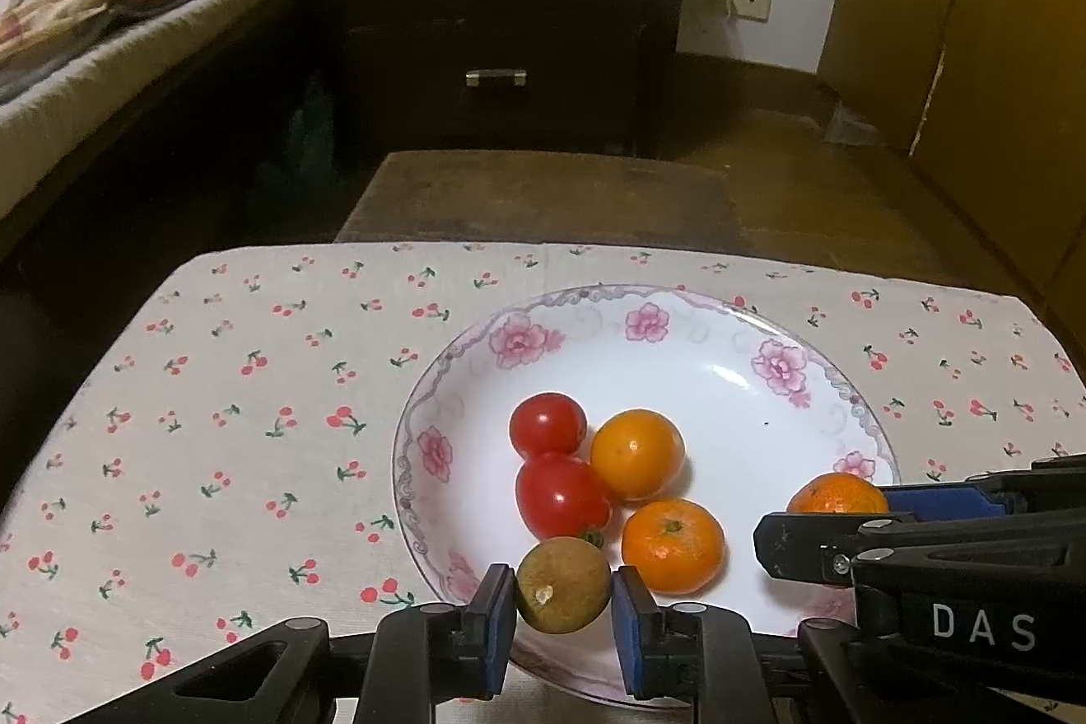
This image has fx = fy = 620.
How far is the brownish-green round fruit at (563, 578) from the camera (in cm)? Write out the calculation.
True size ≈ 2.5 cm
Edge pixels: (563, 537), (563, 634)
Apparent size = 634 - 537 = 97 px
Depth = focal length × true size / apparent size = 620 × 2.5 / 97 = 16.0 cm
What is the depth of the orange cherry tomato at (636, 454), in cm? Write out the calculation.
True size ≈ 3.4 cm
Edge pixels: (600, 479), (677, 428)
Apparent size = √((677 - 600)² + (479 - 428)²) = 92 px
Depth = focal length × true size / apparent size = 620 × 3.4 / 92 = 22.9 cm
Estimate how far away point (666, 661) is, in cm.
10.5
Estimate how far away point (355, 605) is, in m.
0.204
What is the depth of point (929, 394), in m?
0.290
